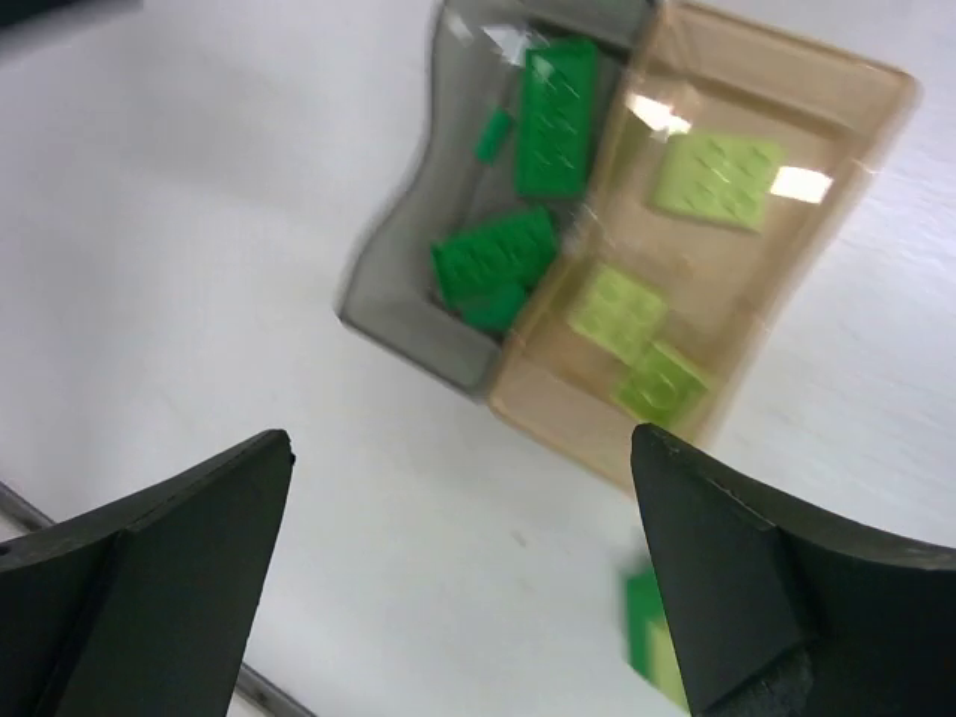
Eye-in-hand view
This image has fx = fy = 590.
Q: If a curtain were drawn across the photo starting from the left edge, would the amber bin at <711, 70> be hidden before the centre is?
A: no
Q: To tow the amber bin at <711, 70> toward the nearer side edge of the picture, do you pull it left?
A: no
